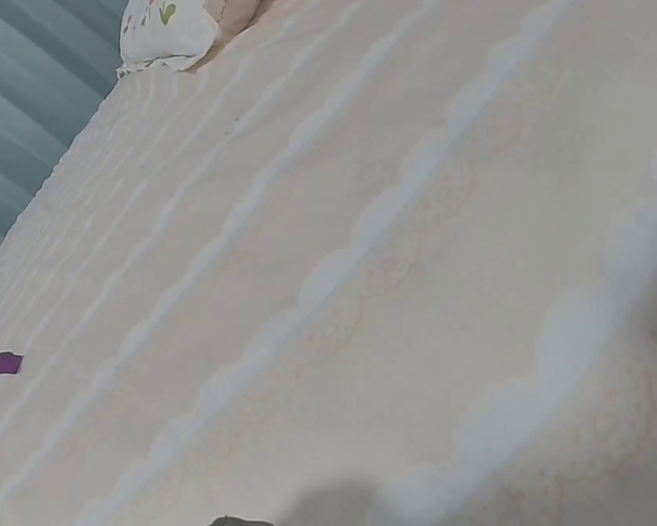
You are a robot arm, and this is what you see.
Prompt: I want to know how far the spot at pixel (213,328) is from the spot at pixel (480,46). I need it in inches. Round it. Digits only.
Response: 7

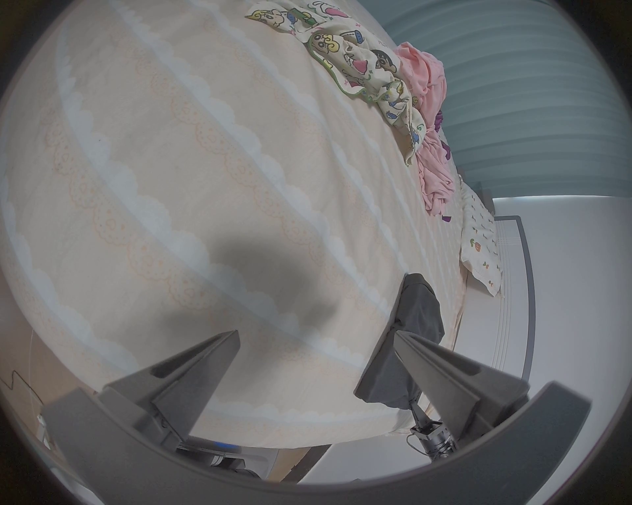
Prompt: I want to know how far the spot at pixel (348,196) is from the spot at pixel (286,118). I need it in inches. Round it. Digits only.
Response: 4

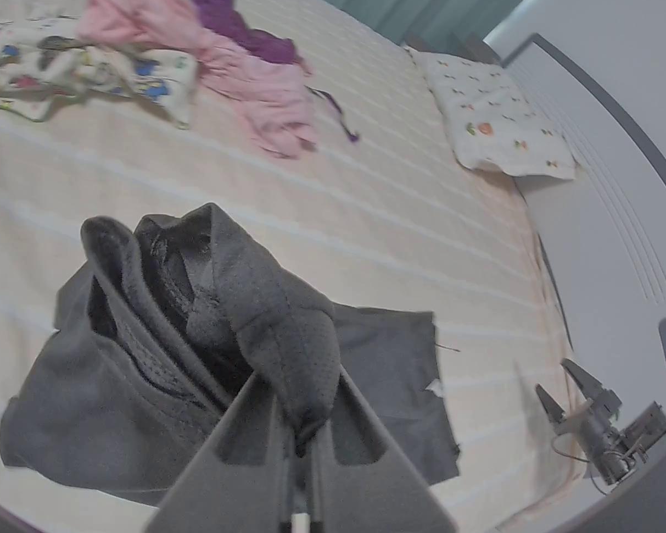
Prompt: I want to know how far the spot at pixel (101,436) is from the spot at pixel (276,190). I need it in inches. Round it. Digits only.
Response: 11

